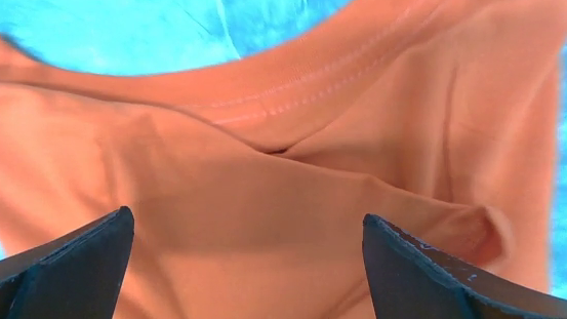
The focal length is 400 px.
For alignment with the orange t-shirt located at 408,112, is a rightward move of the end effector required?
Yes
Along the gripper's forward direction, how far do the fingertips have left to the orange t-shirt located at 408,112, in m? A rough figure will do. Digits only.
0.04
